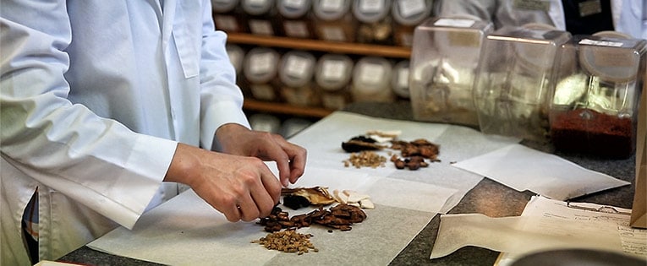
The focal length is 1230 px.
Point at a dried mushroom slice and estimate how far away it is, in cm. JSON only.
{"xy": [309, 196], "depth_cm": 178.8}
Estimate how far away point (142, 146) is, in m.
1.660
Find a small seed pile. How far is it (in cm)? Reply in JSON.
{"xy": [287, 241], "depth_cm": 164.4}
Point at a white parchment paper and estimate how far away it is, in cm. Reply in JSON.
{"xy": [435, 133], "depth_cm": 214.6}
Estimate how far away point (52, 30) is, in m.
1.642
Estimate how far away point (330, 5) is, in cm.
281.1
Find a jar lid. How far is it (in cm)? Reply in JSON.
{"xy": [611, 56], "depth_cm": 198.7}
